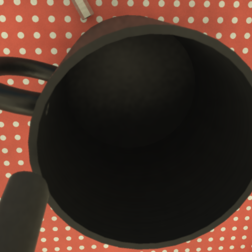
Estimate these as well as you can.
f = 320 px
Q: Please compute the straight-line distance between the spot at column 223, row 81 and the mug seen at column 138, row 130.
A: 8.4 centimetres
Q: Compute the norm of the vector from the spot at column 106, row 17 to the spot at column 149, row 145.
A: 8.9 centimetres
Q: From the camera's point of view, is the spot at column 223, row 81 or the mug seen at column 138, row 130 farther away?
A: The mug seen at column 138, row 130
